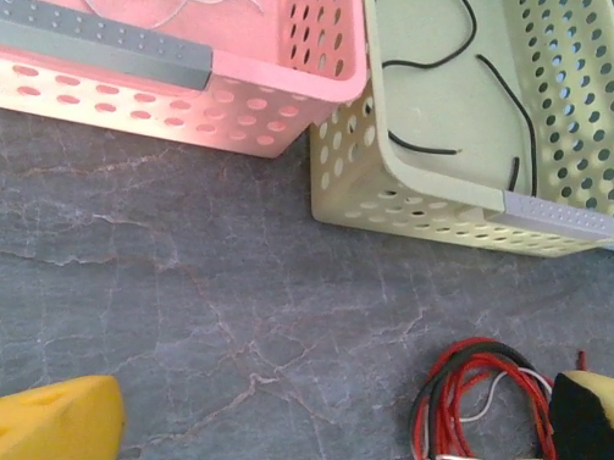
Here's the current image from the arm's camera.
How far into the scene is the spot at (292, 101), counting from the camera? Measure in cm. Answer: 19.6 cm.
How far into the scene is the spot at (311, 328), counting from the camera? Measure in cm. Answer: 24.3 cm.
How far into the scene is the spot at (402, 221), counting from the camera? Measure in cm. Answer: 25.5 cm.
